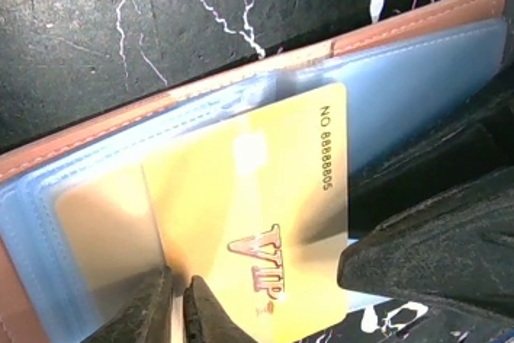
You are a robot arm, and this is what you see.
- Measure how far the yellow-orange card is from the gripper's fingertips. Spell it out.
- Three centimetres
